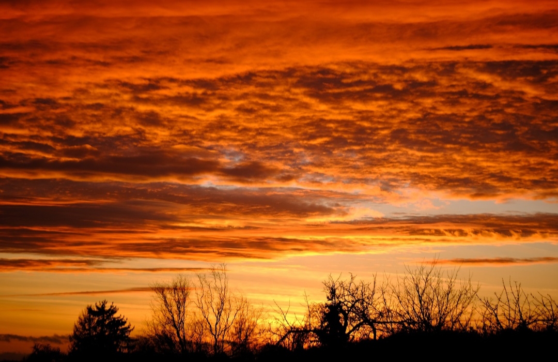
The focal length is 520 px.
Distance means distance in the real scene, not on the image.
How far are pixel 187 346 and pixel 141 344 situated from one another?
16.5 feet

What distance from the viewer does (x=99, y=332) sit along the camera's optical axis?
241ft

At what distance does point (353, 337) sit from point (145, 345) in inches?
1187

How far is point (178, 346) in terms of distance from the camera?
41250 millimetres

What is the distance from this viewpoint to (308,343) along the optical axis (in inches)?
576

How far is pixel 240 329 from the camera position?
42219mm

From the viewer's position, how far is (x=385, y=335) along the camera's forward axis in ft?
50.3

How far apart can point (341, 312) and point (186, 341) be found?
29149mm

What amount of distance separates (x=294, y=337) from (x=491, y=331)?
5289mm

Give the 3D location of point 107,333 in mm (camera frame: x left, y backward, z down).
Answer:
(24421, -74375, 21695)

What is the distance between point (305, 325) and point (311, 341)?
0.76 m

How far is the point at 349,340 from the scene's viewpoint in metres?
15.0

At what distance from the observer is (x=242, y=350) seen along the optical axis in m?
19.7

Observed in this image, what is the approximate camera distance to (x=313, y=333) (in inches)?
574

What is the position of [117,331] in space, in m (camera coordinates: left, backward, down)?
(24.14, -77.75, 22.45)

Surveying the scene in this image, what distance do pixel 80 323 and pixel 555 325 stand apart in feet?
245

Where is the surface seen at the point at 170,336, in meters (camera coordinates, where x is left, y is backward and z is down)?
(8.95, -42.91, 12.77)

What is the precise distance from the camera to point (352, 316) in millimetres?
16312
